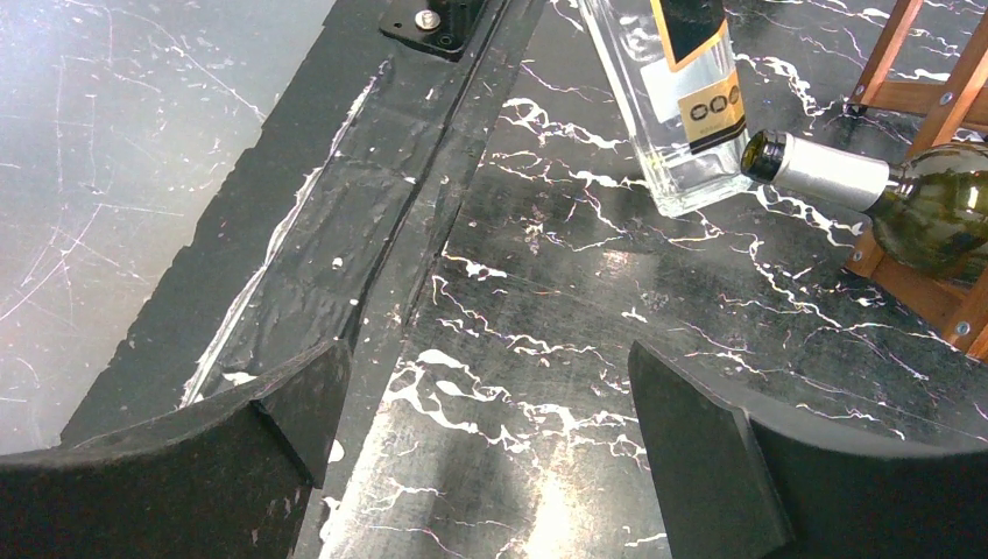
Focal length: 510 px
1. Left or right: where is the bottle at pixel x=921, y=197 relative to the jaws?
For alignment with the bottle at pixel x=921, y=197, the direction of travel is right.
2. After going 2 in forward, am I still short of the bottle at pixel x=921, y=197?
Yes.
